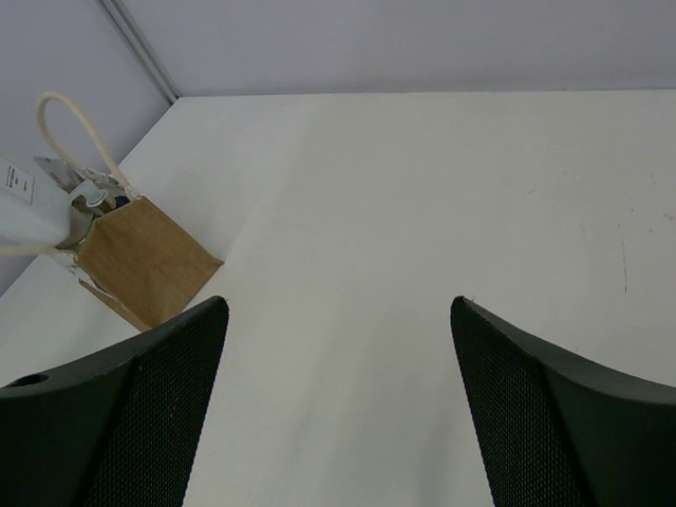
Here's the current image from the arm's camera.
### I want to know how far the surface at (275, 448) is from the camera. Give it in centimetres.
41.5

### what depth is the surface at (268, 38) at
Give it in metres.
0.728

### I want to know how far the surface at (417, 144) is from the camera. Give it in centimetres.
61.6

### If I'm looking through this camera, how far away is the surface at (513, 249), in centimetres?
46.7

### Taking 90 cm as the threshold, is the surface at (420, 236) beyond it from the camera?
nope

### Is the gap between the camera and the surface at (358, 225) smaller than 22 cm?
nope

